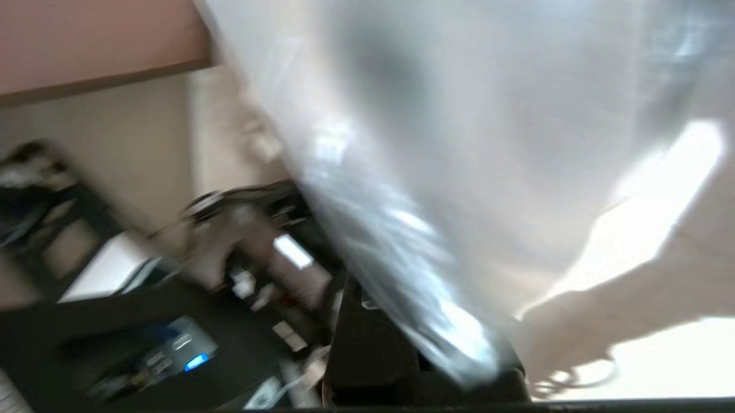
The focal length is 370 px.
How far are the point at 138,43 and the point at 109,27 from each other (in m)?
0.05

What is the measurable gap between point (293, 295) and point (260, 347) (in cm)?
12.4

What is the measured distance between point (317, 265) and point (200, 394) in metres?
0.23

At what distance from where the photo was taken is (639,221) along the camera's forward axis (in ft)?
1.56

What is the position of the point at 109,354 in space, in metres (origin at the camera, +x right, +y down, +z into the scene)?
(-0.225, 0.128, 0.323)

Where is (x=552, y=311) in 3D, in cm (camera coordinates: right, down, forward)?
(31.0, 17.2, 61.4)

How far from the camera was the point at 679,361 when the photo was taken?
528mm

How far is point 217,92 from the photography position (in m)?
0.86

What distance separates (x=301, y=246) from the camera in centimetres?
52.6

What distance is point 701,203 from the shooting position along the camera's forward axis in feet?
1.40

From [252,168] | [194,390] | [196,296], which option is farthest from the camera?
[252,168]

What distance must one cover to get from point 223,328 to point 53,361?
0.592 ft

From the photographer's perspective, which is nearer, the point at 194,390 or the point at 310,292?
the point at 194,390

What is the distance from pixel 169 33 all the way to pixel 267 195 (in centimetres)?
43.7

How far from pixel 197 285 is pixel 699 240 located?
24.79 inches

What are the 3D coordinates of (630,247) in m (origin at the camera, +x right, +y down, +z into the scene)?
(0.358, 0.054, 0.497)

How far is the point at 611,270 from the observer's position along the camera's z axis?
52.8 centimetres

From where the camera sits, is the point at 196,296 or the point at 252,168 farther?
the point at 252,168

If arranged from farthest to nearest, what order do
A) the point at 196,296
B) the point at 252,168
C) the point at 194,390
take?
1. the point at 252,168
2. the point at 196,296
3. the point at 194,390

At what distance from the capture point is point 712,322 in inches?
18.81

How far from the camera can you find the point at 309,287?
1.726ft

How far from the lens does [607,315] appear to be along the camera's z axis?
1.840ft

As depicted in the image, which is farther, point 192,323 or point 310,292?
point 310,292
